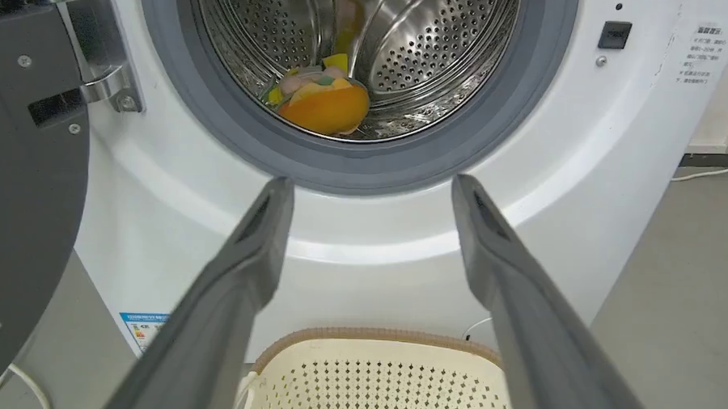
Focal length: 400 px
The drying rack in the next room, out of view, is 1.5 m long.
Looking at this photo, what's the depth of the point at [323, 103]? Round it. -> around 55 cm
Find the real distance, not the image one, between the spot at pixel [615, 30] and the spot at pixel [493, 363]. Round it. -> around 35 cm
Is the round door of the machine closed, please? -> No, it is open
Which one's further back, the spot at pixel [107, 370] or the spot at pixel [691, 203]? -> the spot at pixel [691, 203]
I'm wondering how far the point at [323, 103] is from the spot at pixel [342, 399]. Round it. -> around 39 cm
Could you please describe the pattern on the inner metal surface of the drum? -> Many small round holes
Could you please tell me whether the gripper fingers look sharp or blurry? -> They look blurry
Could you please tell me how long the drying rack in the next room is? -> 1.5 m
